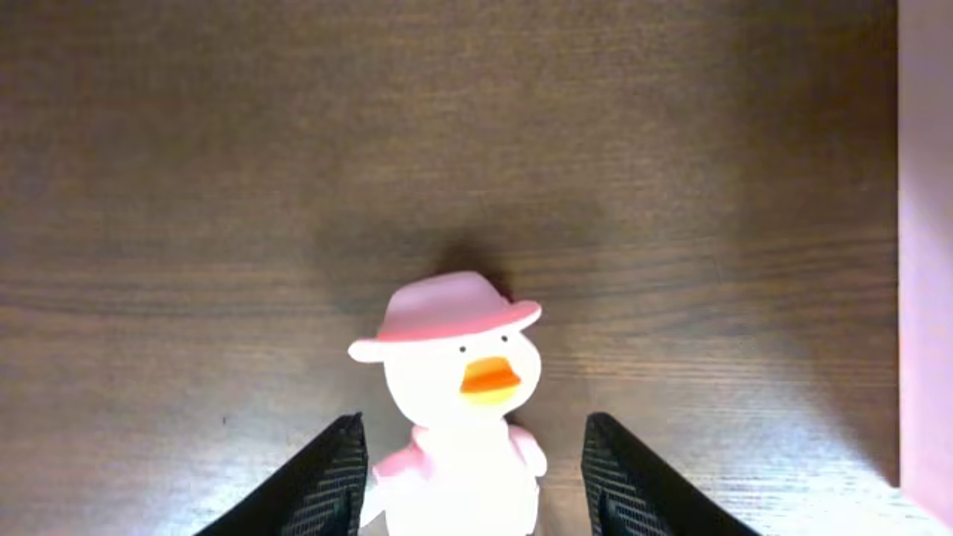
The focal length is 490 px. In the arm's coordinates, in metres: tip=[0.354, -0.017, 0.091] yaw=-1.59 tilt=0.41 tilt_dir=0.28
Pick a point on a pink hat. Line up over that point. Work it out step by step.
Pink hat: pixel (444, 307)
Going straight down, the gripper lands at: (498, 367)
Offset right in the image ≈ -0.019 m
Offset up in the image ≈ 0.018 m
Image right, in the arm's axes = (cos(yaw), sin(yaw)) = (cos(-1.59), sin(-1.59)) = (-0.019, -1.000)
Image up, in the arm's axes = (-sin(yaw), cos(yaw)) = (1.000, -0.019)
Move = offset right × image right + offset up × image up = -0.019 × (-0.019, -1.000) + 0.018 × (1.000, -0.019) = (0.018, 0.019) m
New position = tip + move = (0.354, -0.017) + (0.018, 0.019) = (0.372, 0.002) m
Distance to move = √(0.018² + 0.019²) = 0.026 m
Lined up before moving (within 0.02 m)? 0.026 ≥ 0.02, so no
